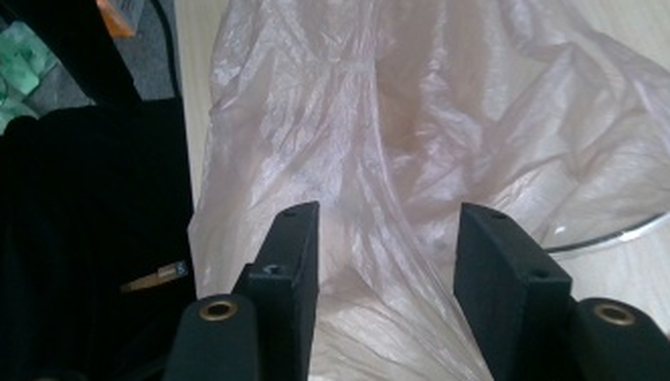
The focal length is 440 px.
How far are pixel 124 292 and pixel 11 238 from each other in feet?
0.322

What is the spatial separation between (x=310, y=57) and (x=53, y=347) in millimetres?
269

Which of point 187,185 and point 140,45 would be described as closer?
point 187,185

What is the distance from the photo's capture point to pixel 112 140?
42.3 cm

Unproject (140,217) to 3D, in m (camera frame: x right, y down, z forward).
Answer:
(-0.175, 0.025, 0.400)

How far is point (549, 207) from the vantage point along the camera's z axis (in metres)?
0.266

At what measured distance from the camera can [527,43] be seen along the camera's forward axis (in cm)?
30.7

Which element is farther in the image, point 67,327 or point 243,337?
point 67,327

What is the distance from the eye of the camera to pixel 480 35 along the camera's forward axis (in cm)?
31.4

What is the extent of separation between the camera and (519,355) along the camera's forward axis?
7.4 cm

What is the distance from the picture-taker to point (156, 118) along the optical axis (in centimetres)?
44.7

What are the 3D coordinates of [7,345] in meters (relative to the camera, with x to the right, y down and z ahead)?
(-0.217, 0.103, 0.291)

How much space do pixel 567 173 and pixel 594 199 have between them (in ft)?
0.072

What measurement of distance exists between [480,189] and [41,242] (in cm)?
31.2

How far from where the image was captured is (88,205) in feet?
1.252

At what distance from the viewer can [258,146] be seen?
298 mm

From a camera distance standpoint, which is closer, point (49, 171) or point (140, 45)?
point (49, 171)
